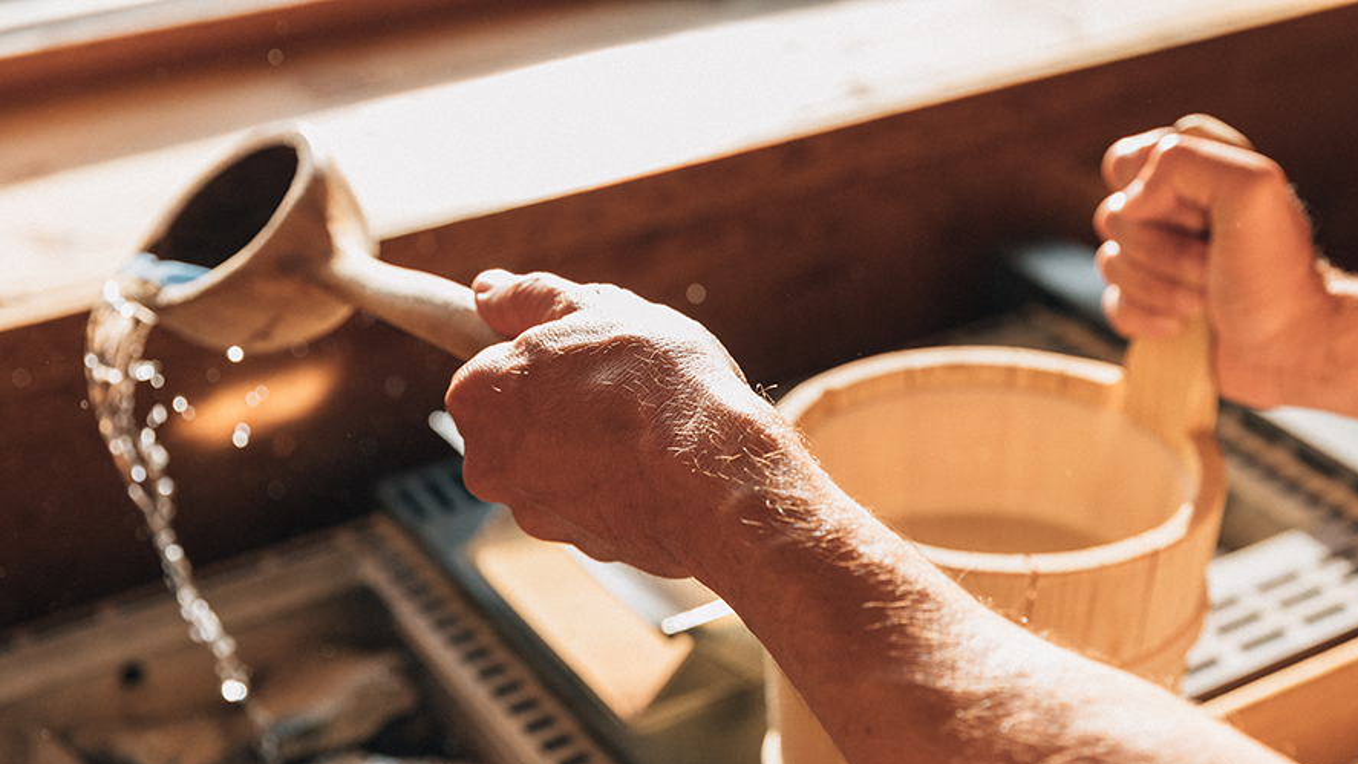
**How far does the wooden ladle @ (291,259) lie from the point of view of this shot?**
990 millimetres

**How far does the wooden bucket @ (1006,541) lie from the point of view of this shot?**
1036 millimetres

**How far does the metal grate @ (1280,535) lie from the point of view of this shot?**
1223 millimetres

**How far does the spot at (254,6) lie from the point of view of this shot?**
1508 millimetres

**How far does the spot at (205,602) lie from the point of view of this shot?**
1224 millimetres

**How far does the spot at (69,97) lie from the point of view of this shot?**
1450 millimetres

